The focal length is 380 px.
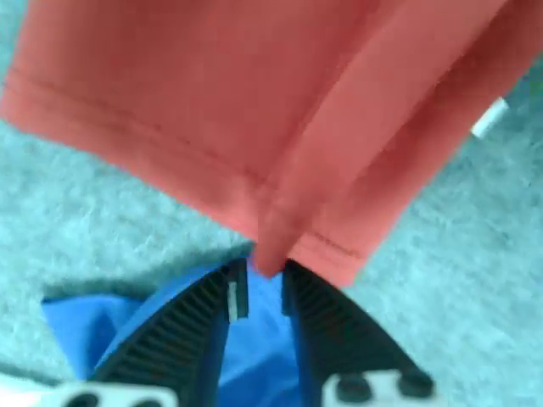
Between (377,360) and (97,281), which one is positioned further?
(97,281)

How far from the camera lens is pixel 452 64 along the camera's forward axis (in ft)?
0.428

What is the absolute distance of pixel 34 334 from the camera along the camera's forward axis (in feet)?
0.608

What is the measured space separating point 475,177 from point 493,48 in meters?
0.046

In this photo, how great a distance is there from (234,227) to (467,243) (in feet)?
0.318

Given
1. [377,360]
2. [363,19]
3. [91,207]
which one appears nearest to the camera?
[377,360]

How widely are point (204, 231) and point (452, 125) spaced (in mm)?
104

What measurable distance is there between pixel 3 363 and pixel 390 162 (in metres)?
0.211

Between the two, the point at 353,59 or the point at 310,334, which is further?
the point at 353,59

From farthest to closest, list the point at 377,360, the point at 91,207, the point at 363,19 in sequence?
the point at 91,207 → the point at 363,19 → the point at 377,360

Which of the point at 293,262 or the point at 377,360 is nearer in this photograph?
the point at 377,360

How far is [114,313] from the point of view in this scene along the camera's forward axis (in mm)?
169

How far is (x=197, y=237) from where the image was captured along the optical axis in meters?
0.161

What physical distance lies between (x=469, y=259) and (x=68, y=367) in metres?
0.197

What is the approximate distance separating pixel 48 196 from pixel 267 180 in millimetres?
89

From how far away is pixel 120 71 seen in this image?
0.137m

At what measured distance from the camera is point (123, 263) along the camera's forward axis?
0.167 metres

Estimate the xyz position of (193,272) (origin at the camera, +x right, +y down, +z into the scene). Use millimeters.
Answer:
(-31, 28, 158)

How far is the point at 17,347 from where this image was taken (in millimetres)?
189

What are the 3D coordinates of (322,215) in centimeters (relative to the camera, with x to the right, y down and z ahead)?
(2.0, 0.4, 14.5)

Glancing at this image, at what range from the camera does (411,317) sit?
0.572 feet

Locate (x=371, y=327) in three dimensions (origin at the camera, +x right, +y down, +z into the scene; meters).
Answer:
(0.025, 0.031, 0.095)

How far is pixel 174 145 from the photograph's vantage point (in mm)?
146
